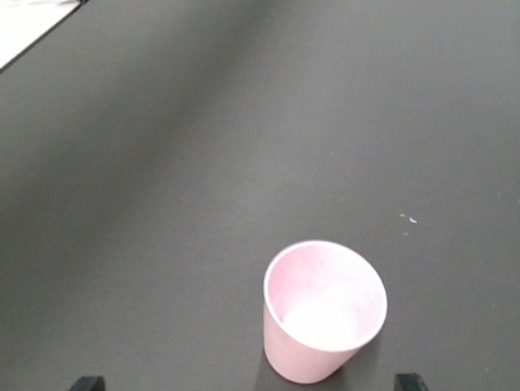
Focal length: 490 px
the cup near <322, 324> - width: 0.07 metres.
distance from camera to the cup near <322, 324>: 0.36 metres.
